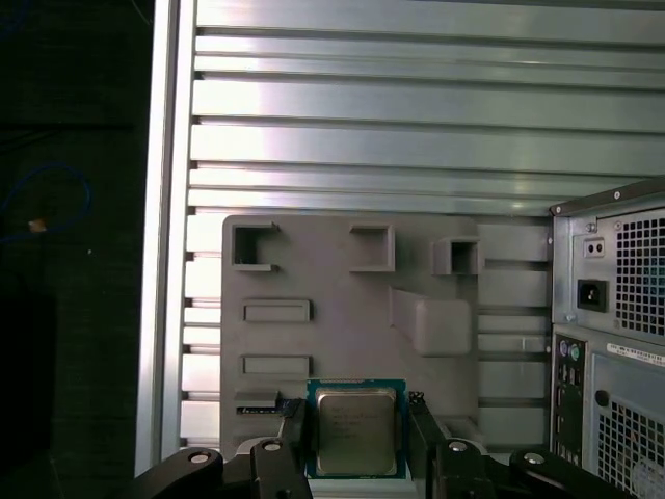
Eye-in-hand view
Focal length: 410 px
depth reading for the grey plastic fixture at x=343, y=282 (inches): 13.7
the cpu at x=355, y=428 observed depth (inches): 5.9
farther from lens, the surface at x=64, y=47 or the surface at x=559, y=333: surface at x=64, y=47
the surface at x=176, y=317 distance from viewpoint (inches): 13.9
